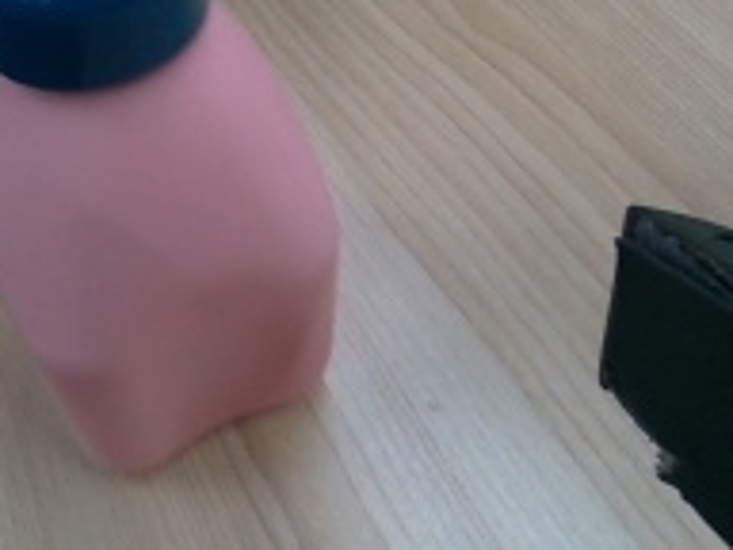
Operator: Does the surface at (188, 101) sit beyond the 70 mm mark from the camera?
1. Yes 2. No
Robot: 1. Yes
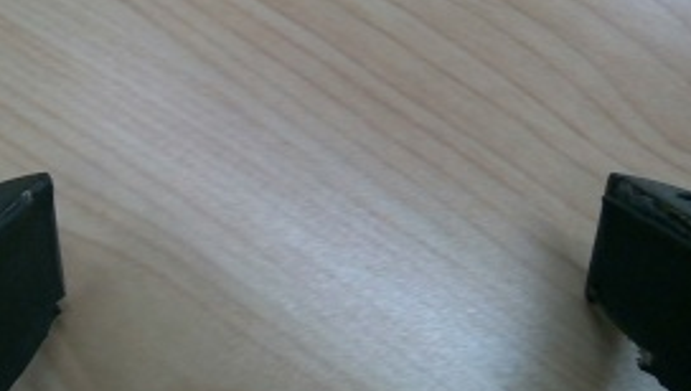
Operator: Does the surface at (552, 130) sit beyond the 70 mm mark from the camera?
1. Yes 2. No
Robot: 1. Yes
